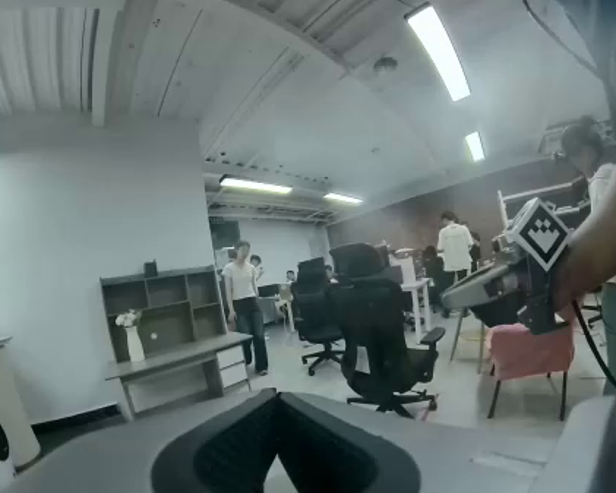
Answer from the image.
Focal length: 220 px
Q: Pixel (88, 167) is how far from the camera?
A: ~133.8 cm.
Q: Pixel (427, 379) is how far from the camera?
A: ~112.7 cm.
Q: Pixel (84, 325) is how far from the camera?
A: ~107.0 cm.
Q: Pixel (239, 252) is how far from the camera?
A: ~279.4 cm.
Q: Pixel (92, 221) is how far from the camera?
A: ~130.0 cm.
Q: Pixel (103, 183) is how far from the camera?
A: ~141.2 cm.
